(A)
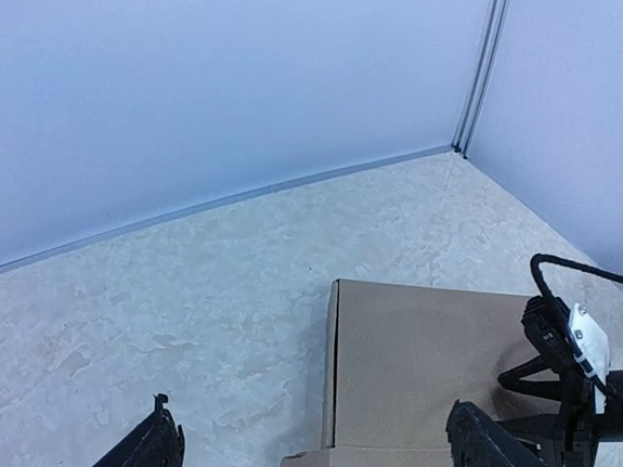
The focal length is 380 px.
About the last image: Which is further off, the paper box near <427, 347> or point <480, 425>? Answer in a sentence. Between point <480, 425> and the paper box near <427, 347>, the one that lies farther from the camera is the paper box near <427, 347>.
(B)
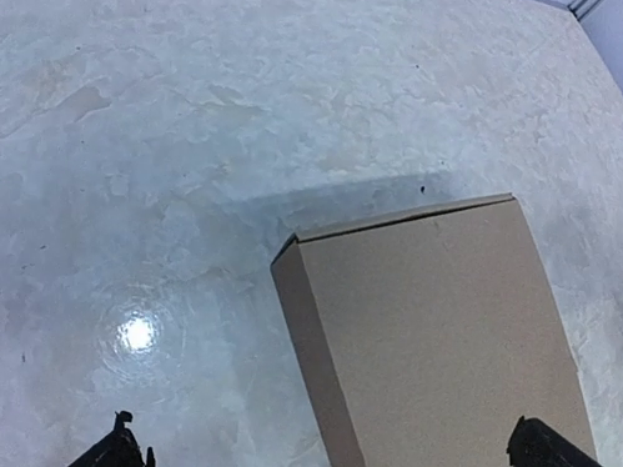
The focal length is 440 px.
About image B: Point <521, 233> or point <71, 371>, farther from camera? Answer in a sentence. When point <521, 233> and point <71, 371> are compared by camera distance, the farther is point <521, 233>.
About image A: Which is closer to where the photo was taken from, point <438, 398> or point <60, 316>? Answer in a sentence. Of point <438, 398> and point <60, 316>, the lower depth value goes to point <438, 398>.
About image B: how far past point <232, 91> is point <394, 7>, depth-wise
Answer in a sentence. Point <394, 7> is more remote from the camera than point <232, 91> by 110 millimeters.
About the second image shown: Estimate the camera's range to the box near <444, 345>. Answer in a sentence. Looking through the camera, the box near <444, 345> is about 251 millimeters away.
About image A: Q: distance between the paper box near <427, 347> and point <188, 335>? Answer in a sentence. The Euclidean distance from the paper box near <427, 347> to point <188, 335> measures 256 millimeters.
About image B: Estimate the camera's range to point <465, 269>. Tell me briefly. Point <465, 269> appears at a camera distance of 273 millimeters.
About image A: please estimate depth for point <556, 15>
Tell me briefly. The distance from the camera to point <556, 15> is 532 millimeters.
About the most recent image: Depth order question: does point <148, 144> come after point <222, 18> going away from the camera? No.
